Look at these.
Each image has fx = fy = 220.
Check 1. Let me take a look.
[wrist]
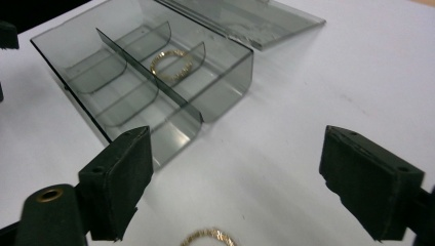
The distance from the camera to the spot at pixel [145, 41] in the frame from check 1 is 234 millimetres.
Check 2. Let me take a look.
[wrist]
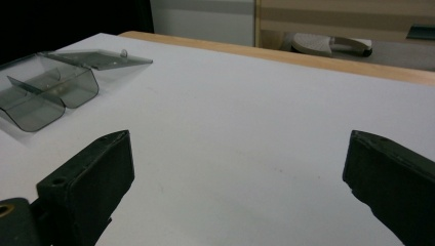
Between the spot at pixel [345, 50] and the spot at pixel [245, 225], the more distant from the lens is the spot at pixel [345, 50].
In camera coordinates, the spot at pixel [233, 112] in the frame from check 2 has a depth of 303 millimetres.
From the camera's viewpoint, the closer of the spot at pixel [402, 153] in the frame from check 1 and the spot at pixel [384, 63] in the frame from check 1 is the spot at pixel [402, 153] in the frame from check 1.
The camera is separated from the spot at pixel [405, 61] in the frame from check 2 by 1475 millimetres.
